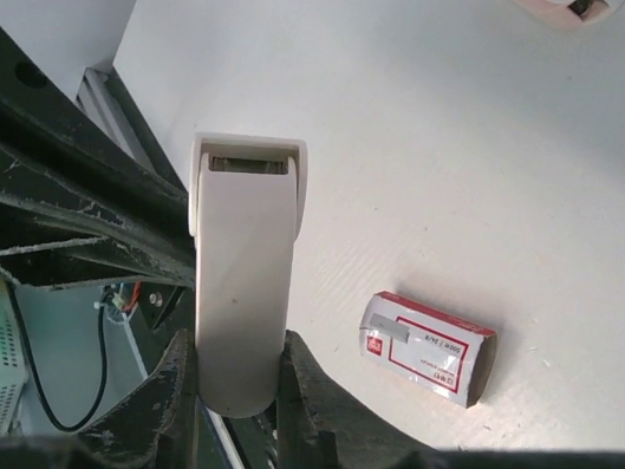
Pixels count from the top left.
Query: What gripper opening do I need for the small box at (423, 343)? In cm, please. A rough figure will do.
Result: ~4 centimeters
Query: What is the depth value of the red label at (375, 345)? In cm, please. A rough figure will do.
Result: ~28 centimeters
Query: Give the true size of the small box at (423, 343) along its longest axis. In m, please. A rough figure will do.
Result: ~0.07 meters
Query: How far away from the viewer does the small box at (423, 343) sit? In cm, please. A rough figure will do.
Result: ~26 centimeters
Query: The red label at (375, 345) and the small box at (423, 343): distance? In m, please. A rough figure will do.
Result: ~0.03 meters
